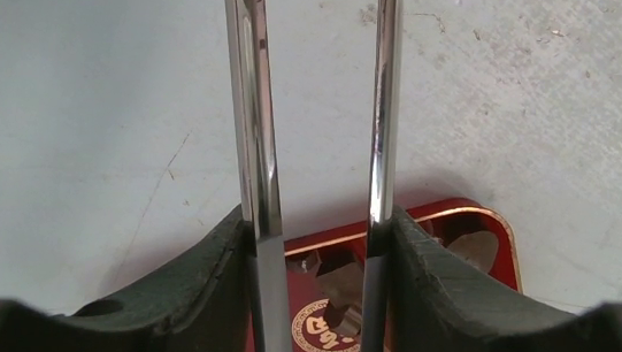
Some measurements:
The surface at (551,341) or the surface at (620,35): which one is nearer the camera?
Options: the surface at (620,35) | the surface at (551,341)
the surface at (551,341)
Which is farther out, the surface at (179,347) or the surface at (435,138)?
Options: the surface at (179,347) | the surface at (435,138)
the surface at (435,138)
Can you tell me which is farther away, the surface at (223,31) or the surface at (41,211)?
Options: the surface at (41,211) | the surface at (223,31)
the surface at (41,211)
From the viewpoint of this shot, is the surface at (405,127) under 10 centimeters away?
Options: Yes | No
No
